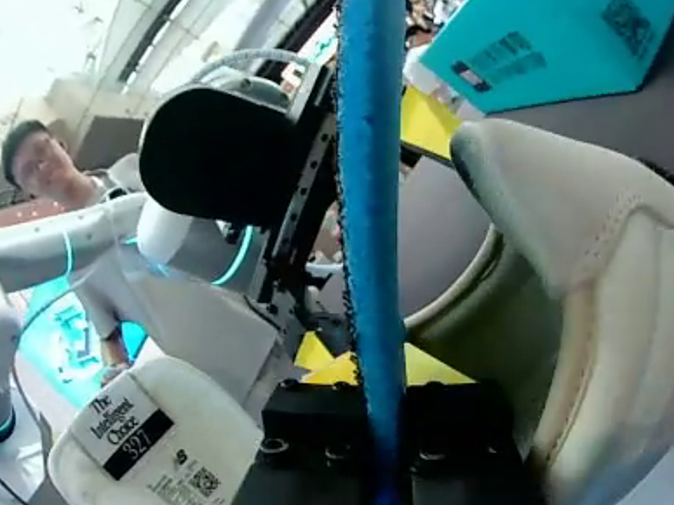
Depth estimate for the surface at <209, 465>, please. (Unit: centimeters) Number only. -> 11.0
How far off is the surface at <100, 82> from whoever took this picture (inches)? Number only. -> 171.8
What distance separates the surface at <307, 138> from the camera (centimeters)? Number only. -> 18.3
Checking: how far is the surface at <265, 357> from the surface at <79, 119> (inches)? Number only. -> 216.2
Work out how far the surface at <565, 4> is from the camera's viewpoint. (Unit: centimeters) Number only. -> 16.9
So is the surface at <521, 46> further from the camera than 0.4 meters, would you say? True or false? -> False.
